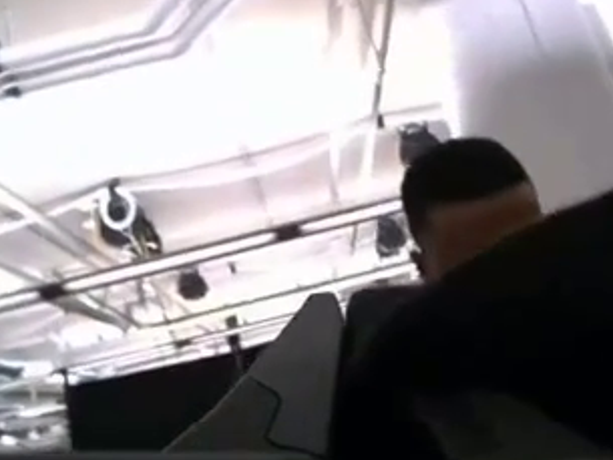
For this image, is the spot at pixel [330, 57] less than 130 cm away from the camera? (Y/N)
N
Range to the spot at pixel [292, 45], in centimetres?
287.1 cm
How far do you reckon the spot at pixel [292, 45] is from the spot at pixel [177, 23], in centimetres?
82.9 cm
